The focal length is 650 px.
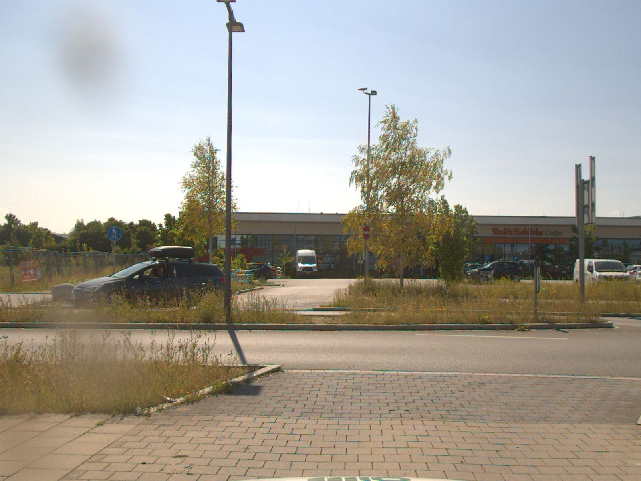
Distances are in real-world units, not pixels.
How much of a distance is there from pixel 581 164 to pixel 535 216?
50477 mm

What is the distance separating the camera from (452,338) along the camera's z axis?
12.5 m

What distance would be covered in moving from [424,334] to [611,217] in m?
65.0

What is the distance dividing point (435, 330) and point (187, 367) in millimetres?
7132

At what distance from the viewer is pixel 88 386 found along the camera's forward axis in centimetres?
675

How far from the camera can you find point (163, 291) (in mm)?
15807

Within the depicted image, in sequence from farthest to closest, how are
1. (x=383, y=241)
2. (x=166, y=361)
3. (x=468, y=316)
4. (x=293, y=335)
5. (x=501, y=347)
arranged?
(x=383, y=241)
(x=468, y=316)
(x=293, y=335)
(x=501, y=347)
(x=166, y=361)

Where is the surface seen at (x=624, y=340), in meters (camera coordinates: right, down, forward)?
(5.94, 1.85, 12.62)

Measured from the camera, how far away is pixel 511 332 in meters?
13.7

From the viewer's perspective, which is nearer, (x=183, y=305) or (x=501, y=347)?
(x=501, y=347)

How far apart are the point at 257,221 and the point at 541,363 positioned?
62.0m

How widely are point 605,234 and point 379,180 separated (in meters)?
55.9

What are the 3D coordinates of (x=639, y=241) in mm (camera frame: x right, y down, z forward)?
(37310, 86, 75399)

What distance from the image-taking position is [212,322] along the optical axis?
553 inches

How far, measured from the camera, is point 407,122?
29.7 metres

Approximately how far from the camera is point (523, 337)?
1278cm

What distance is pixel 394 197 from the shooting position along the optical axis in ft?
89.3

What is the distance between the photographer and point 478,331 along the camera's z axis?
13790mm

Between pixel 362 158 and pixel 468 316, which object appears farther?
pixel 362 158

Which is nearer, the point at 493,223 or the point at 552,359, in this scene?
the point at 552,359

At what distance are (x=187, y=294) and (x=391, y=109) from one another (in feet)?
54.4

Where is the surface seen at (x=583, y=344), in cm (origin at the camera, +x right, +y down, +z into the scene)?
(487, 184, 1198)

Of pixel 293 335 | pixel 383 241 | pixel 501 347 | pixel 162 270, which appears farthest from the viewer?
pixel 383 241
